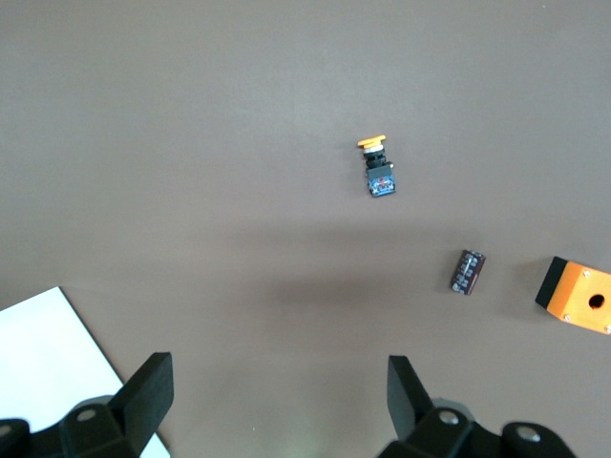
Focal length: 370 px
Prompt: From this vantage point, how far off is the point at (518,411)?
Response: 0.589 m.

Prompt: Which is further off, the point at (78,308) or the point at (563,261)?
Response: The point at (78,308).

Prompt: Depth estimate for the point at (572,72), please.
Response: 0.488 m.

Prompt: How far does the camera sit from the point at (36,137)?
Response: 0.548 m.

Prompt: The point at (572,72) is how far from the point at (36,137)?
Response: 0.765 m.

Prompt: hey which is further back, the point at (384,409) or the point at (589,210)
Response: The point at (384,409).

